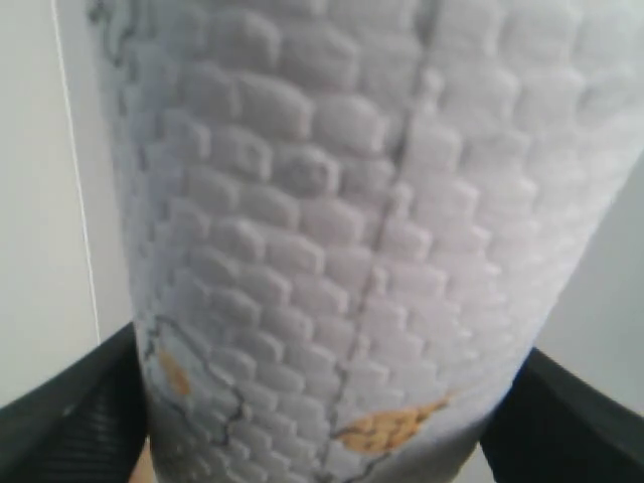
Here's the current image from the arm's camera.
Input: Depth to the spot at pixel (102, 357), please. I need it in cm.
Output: 8.5 cm
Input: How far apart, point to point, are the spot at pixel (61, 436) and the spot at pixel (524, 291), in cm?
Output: 6.6 cm
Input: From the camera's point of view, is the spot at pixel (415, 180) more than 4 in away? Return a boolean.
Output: False
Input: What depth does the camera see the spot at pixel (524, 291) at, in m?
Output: 0.065 m
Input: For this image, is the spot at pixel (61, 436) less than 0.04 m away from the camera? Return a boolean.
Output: False
